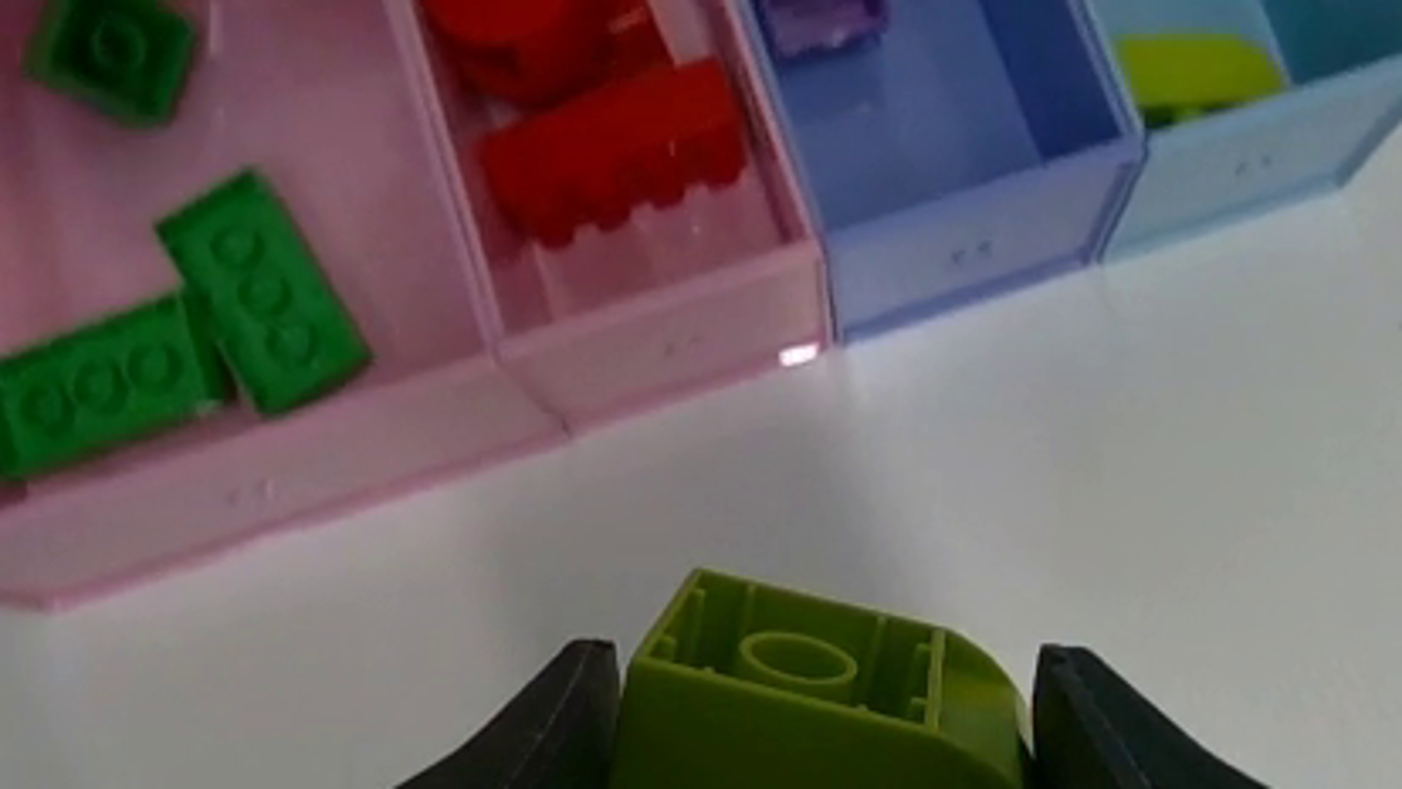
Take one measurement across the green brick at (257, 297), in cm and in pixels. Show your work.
True size: about 3.2 cm
Opposite edges: (213, 324), (315, 264)
Size in pixels = sqrt((315 - 213)^2 + (324 - 264)^2) = 118 px
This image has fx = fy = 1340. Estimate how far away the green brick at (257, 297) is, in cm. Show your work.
Distance from the camera = focal length * true size / size in pixels = 1340 * 3.2 / 118 = 36.3 cm
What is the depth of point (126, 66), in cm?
35.7
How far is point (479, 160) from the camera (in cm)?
33.2
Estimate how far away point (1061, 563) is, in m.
0.349
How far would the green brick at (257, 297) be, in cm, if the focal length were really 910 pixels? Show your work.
Distance from the camera = focal length * true size / size in pixels = 910 * 3.2 / 118 = 24.7 cm
